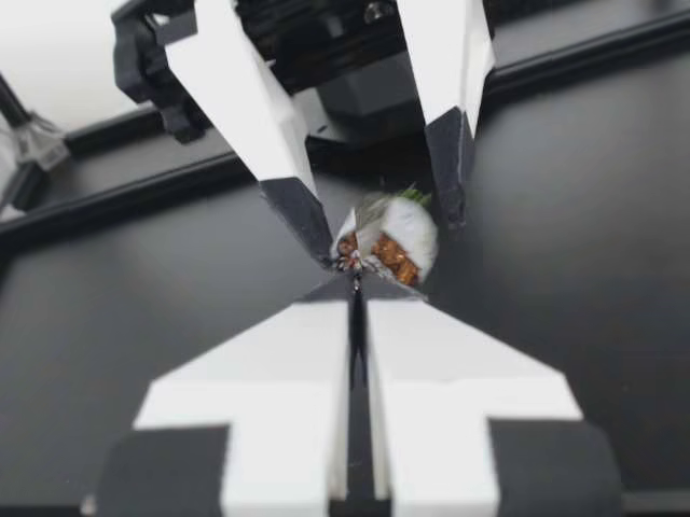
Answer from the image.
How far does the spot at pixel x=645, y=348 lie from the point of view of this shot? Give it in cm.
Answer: 36.8
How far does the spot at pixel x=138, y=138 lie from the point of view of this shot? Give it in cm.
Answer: 78.8
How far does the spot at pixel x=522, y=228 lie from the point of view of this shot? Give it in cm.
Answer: 46.9
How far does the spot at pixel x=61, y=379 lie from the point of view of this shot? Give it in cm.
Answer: 50.9
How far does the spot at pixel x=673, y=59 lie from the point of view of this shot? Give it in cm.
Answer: 56.3
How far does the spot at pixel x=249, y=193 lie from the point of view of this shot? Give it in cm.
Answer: 62.0
